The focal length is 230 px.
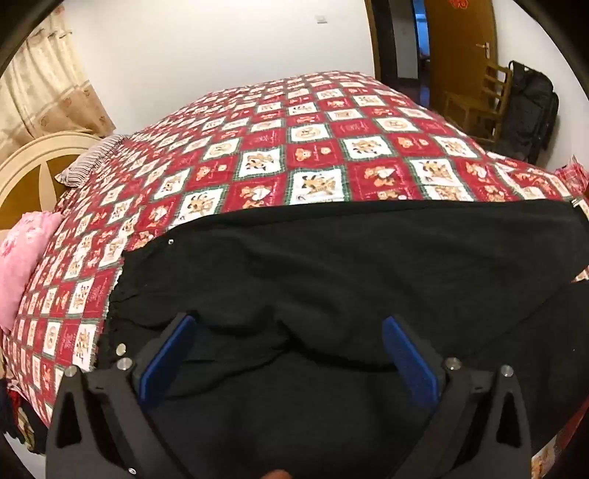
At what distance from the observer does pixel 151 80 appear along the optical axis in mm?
1203

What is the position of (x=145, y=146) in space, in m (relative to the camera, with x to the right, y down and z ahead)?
(-0.607, -0.447, 0.743)

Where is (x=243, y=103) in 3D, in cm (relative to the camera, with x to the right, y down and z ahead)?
(-17.4, -57.5, 72.8)

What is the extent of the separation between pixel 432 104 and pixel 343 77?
1.98 metres

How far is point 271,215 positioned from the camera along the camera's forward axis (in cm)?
27.7

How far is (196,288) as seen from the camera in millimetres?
228

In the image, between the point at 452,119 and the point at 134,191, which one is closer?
the point at 134,191

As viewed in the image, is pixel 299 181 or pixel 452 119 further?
pixel 452 119

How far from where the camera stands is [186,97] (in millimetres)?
1424

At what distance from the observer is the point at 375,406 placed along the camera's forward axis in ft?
0.43

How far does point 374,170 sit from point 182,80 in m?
1.92

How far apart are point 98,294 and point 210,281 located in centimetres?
24.4

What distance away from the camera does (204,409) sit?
15.0 centimetres

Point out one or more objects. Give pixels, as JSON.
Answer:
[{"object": "cream headboard", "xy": [32, 161]}, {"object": "pink pillow", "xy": [22, 258]}, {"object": "striped pillow", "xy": [88, 161]}]

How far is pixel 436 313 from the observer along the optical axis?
162mm

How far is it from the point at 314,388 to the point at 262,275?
119 millimetres

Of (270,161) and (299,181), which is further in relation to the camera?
(270,161)

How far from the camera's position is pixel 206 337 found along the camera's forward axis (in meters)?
0.19
